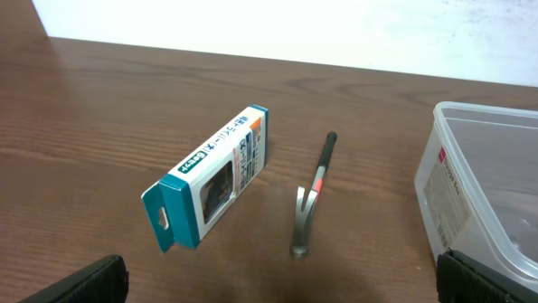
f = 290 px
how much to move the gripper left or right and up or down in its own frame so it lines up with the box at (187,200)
left: 0.079 meters, then down: 0.051 meters

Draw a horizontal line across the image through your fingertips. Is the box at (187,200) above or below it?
above

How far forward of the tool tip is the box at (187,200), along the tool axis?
0.118 meters

